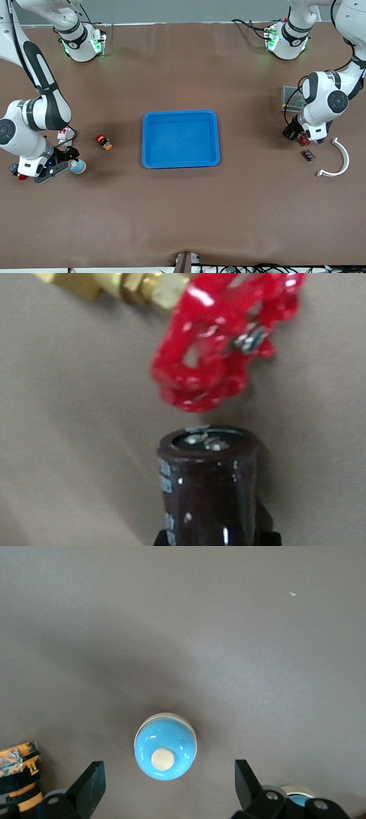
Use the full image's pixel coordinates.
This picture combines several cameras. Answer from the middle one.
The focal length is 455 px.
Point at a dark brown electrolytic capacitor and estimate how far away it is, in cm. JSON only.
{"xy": [208, 525], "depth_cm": 12.4}
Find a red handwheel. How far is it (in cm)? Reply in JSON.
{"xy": [227, 318], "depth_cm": 9.8}
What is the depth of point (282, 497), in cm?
15.7
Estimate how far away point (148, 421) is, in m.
0.15
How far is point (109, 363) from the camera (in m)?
0.15
